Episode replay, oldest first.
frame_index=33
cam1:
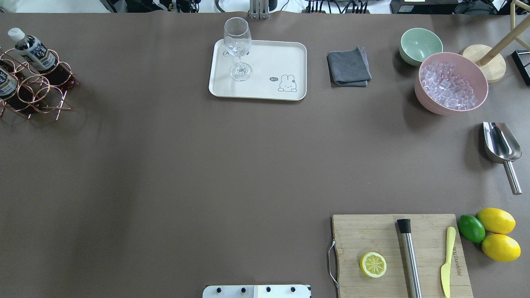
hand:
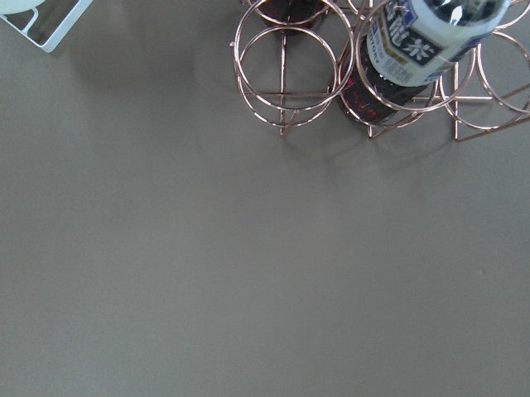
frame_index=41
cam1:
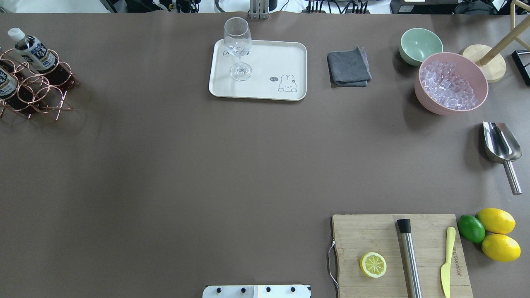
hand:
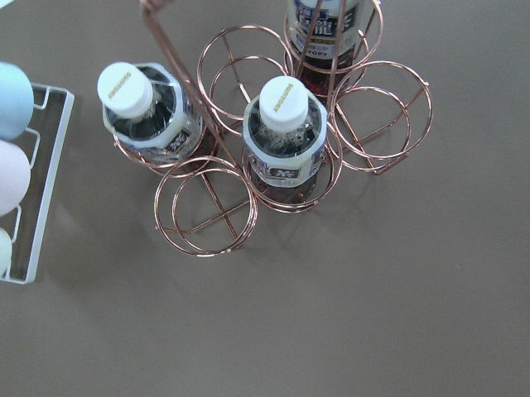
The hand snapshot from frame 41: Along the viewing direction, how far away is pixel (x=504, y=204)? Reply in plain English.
The depth of pixel (x=504, y=204) is 43cm.
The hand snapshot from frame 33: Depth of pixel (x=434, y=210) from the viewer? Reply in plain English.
From the lens, pixel (x=434, y=210) is about 39cm away.
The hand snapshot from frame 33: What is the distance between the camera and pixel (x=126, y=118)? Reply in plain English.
Pixel (x=126, y=118) has a depth from the camera of 38cm.
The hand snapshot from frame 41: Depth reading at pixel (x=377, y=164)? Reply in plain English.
The depth of pixel (x=377, y=164) is 44cm.
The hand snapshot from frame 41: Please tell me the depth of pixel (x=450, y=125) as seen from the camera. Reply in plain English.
The z-distance from the camera to pixel (x=450, y=125) is 44cm.
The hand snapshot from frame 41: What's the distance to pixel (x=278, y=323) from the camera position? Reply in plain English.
The camera sees pixel (x=278, y=323) at a depth of 43cm.
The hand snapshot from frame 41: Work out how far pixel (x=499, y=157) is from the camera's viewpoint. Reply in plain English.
The z-distance from the camera to pixel (x=499, y=157) is 43cm.
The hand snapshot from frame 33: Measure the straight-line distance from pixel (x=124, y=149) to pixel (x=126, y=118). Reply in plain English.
A straight line from pixel (x=124, y=149) to pixel (x=126, y=118) would be 3cm long.
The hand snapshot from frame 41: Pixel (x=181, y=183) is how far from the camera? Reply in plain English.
The distance from the camera to pixel (x=181, y=183) is 45cm.
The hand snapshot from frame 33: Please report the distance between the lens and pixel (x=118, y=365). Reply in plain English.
Measured from the camera, pixel (x=118, y=365) is 38cm away.
